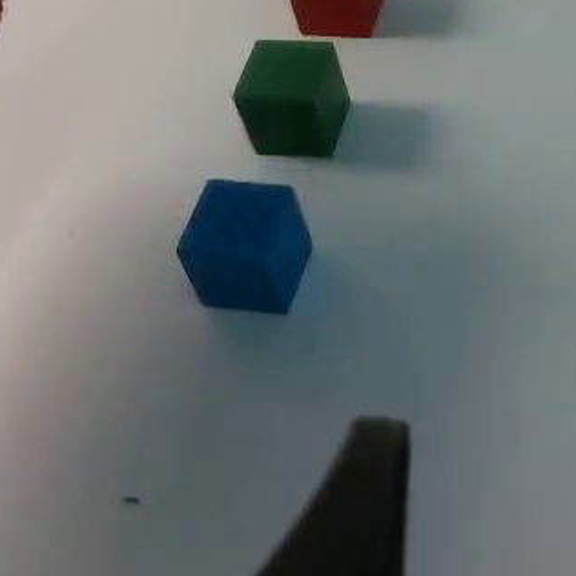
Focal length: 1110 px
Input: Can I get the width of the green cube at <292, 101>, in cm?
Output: 7.1 cm or so.
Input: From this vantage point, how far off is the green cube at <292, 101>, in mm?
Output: 626 mm.
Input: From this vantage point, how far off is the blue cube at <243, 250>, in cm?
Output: Estimated at 55.5 cm.
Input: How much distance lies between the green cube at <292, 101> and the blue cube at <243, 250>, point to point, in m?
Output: ~0.109 m
